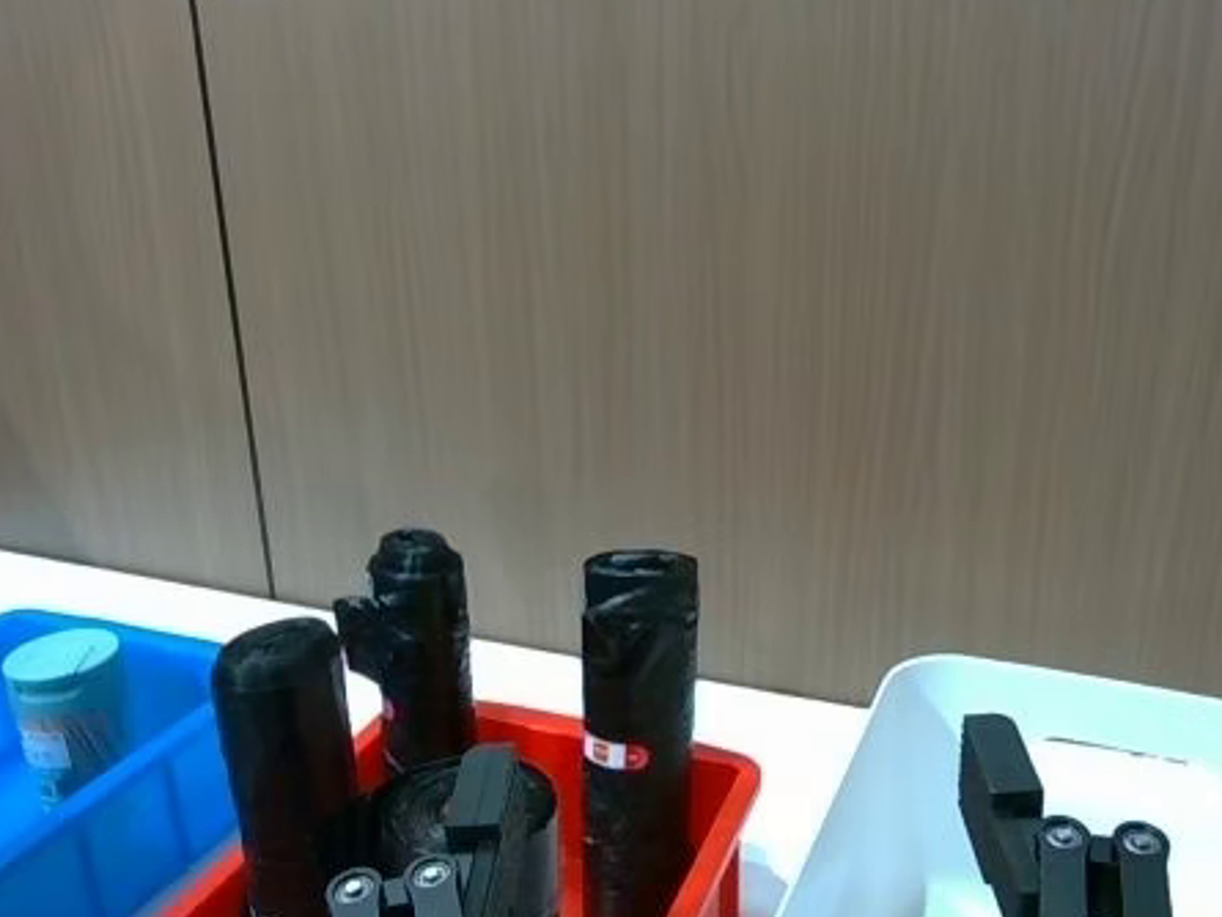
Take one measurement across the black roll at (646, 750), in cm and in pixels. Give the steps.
Physical size ≈ 4.1 cm
Edge pixels: (586, 750), (690, 750)
Size in the image = 690 - 586 = 104 px
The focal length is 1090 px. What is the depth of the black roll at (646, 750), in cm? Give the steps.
Depth = focal length * physical size / size in the image = 1090 * 4.1 / 104 = 43.0 cm
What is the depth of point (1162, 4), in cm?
47.6
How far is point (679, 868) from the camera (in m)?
0.439
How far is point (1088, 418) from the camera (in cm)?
54.0
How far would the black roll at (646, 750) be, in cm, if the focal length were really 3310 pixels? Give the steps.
Depth = focal length * physical size / size in the image = 3310 * 4.1 / 104 = 130.5 cm
